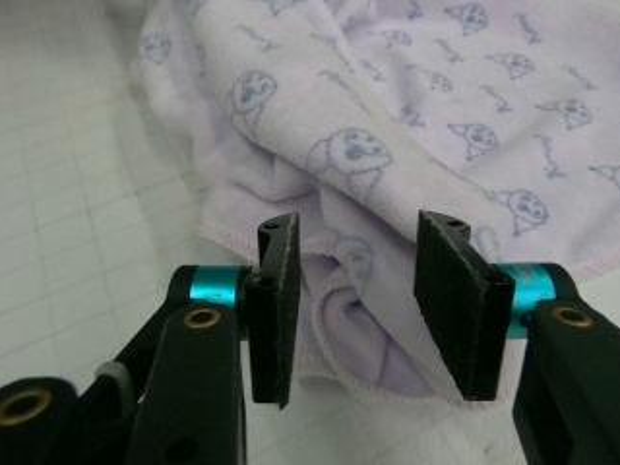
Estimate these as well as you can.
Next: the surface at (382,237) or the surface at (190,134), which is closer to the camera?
surface at (382,237)
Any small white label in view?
no
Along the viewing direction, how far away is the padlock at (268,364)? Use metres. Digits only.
no padlock visible
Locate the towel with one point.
(446,107)
